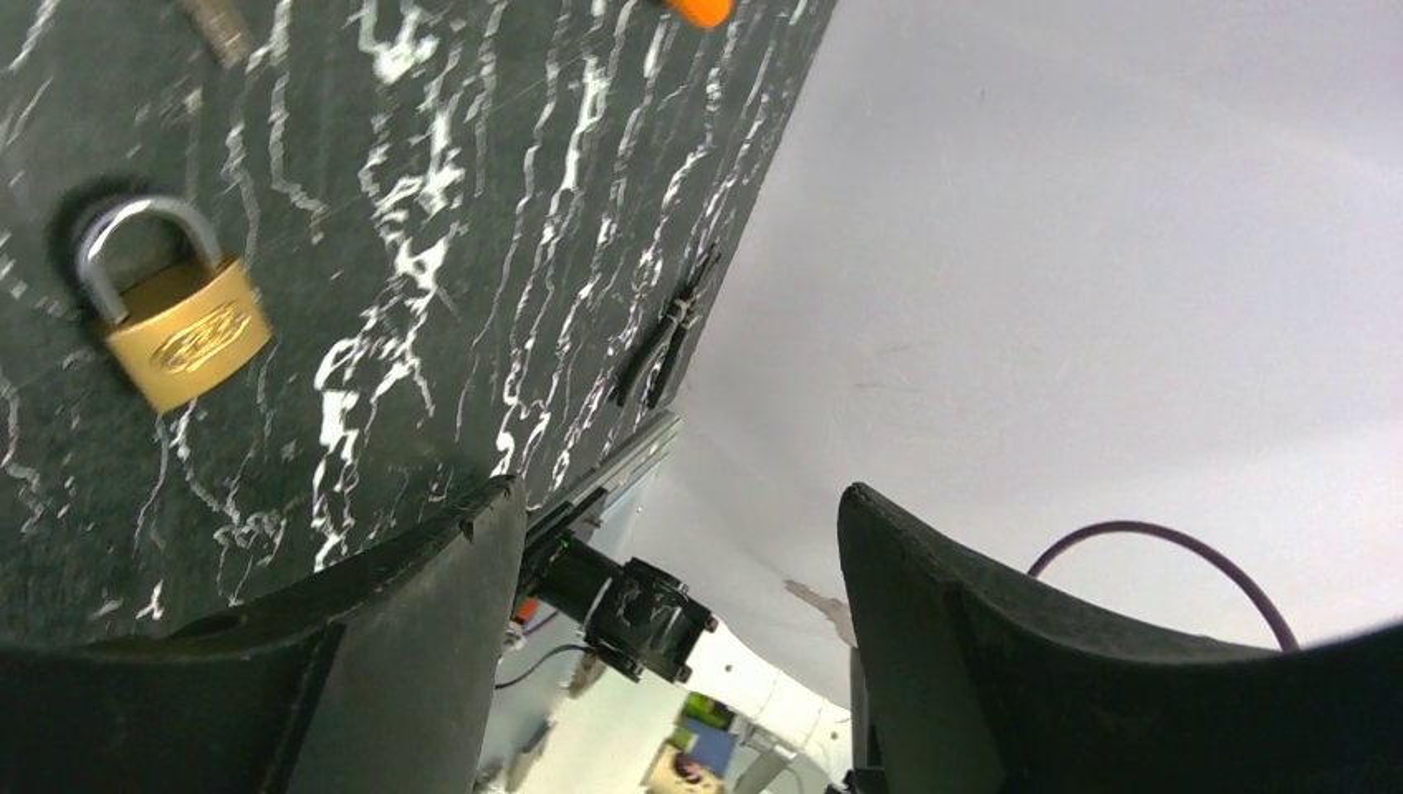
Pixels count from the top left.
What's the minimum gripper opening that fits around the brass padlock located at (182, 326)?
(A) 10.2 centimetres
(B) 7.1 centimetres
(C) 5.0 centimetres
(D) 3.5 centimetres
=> (D)
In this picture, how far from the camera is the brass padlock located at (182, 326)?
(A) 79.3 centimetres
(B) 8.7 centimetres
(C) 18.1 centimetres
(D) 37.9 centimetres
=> (C)
